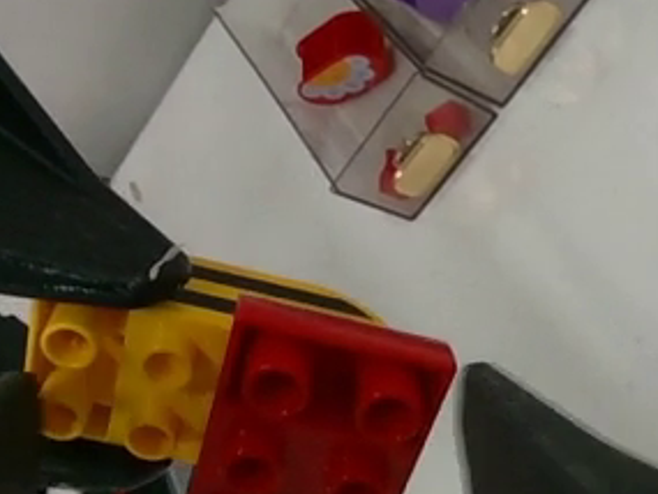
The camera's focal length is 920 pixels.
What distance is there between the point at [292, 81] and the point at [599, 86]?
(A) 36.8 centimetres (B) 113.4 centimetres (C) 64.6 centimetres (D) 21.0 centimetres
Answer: (D)
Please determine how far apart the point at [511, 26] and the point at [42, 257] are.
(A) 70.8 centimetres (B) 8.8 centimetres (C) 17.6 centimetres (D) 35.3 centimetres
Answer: (D)
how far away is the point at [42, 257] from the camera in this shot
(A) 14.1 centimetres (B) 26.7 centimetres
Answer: (A)
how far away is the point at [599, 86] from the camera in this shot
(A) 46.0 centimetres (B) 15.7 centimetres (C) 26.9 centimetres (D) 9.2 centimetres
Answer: (A)
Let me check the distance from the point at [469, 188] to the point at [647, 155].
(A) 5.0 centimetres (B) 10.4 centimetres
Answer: (B)
